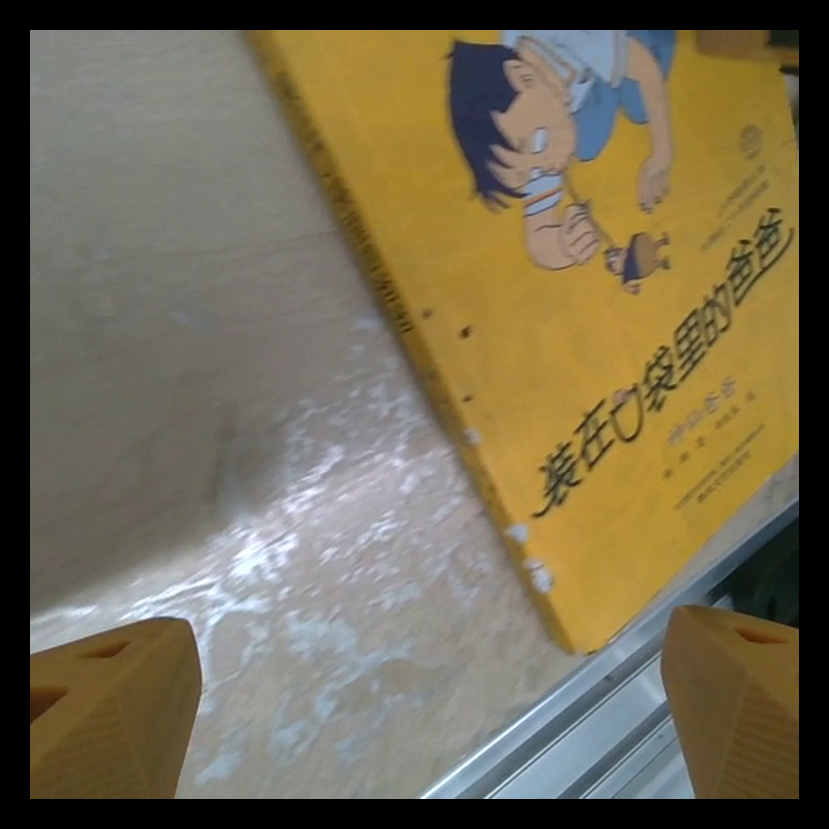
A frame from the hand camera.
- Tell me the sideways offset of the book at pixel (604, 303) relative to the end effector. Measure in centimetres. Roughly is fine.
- From here, 5 cm right.
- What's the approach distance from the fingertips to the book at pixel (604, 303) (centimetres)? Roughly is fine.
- 10 cm from the fingertips.
